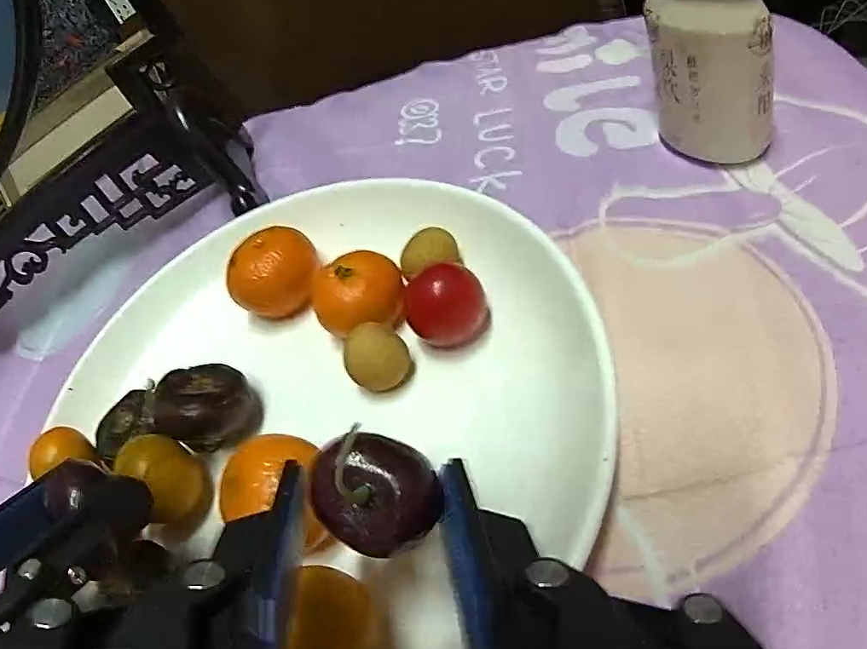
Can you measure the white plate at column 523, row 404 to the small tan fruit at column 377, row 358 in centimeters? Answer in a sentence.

The real-world distance between the white plate at column 523, row 404 and the small tan fruit at column 377, row 358 is approximately 5.4cm.

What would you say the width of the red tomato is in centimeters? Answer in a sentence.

To fit around the red tomato, the fingers should spread 2.9cm.

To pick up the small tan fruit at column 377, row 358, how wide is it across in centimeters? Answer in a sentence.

In reality, the small tan fruit at column 377, row 358 is 2.6cm wide.

